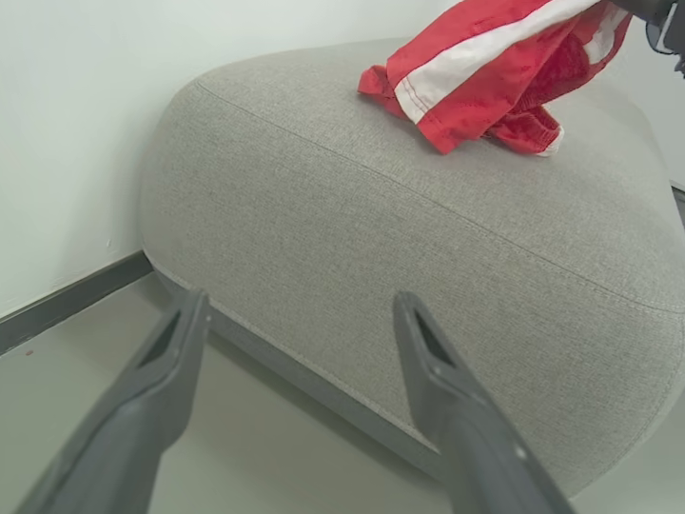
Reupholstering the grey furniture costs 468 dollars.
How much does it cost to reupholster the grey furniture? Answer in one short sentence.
Reupholstering it costs 468 dollars.

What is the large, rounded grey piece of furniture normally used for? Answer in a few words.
Sitting on

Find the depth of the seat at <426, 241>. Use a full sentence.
Along the camera's viewing axis, the seat at <426, 241> is 15.4 inches out.

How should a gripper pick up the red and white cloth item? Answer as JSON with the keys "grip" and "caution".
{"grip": "pinch a fold of the fabric firmly", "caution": "lift slowly so it does not snag or slip"}

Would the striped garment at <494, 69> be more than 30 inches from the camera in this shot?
no

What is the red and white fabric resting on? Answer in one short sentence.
It is resting on a grey upholstered seat with rounded edges.

